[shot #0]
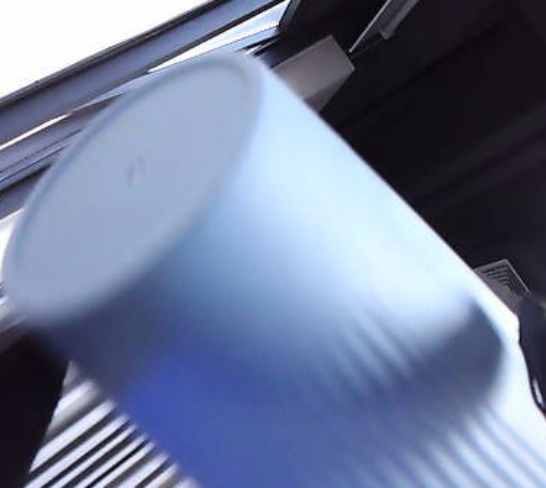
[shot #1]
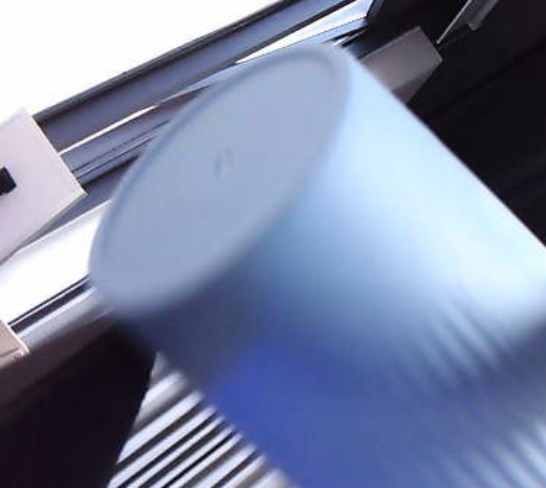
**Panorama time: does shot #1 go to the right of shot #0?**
no

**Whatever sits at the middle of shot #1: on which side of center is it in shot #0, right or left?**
left

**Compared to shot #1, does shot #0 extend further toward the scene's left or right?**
right

